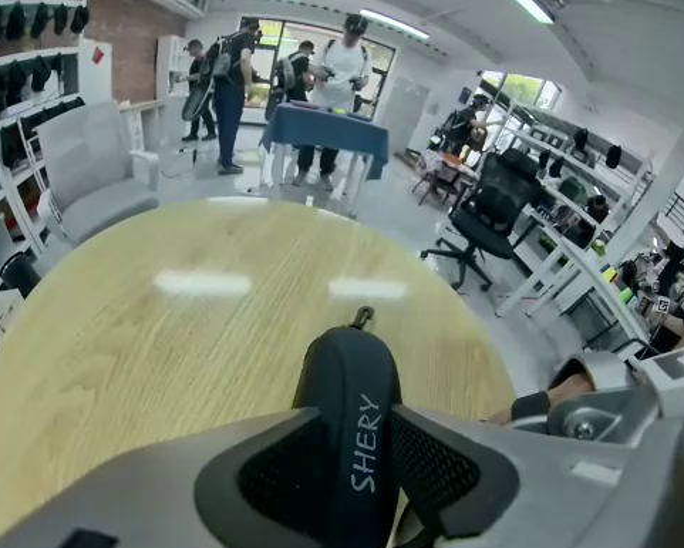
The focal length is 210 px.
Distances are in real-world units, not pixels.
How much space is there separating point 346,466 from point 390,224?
217.5cm

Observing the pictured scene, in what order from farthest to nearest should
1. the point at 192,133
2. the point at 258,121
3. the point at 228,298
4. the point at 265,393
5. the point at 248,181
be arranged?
the point at 258,121 > the point at 192,133 > the point at 248,181 > the point at 228,298 > the point at 265,393

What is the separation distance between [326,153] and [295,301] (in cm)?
239.1

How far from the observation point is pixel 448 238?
7.273ft

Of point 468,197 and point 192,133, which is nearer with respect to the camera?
point 468,197

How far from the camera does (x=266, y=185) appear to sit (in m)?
2.152

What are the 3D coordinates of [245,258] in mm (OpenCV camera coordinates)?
(-113, -20, 244)

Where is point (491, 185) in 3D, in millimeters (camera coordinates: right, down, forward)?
(1223, -769, 1520)

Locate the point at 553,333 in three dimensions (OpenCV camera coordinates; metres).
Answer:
(2.082, 0.535, 1.506)

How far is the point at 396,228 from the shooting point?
81.80 inches

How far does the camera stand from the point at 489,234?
1.470 m

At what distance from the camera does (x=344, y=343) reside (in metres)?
0.116

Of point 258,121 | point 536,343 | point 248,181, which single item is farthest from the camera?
point 258,121

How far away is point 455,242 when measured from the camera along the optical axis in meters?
2.190

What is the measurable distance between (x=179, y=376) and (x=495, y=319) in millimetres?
1889

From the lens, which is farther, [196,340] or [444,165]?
[444,165]

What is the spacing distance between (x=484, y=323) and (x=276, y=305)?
164.6 centimetres

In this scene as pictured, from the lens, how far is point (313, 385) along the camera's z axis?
10.8cm

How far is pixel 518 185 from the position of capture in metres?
1.403

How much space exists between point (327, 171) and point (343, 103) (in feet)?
2.658

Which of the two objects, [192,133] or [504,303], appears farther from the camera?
[192,133]

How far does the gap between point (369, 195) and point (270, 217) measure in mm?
2429

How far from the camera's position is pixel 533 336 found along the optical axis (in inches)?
55.39
